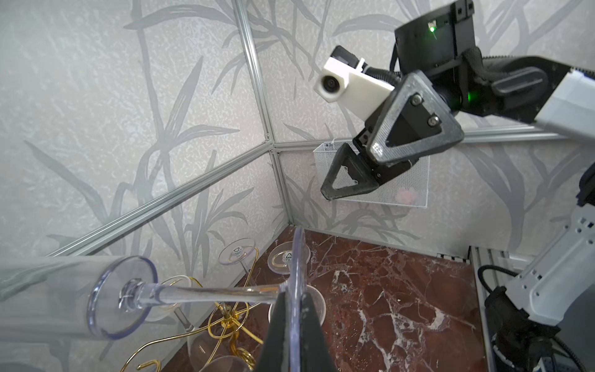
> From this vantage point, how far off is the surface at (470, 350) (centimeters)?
~46.4 cm.
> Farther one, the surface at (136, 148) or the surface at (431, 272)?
The surface at (431, 272).
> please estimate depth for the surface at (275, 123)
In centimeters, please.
~90.5 cm.
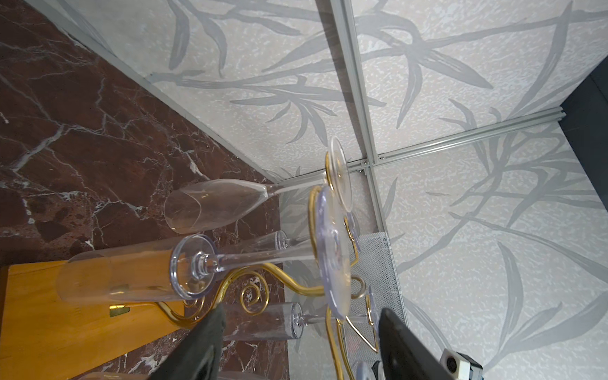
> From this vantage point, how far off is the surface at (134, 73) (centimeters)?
~44.5 cm.
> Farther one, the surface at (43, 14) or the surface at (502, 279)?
The surface at (502, 279).
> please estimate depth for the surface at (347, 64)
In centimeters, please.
~45.1 cm.
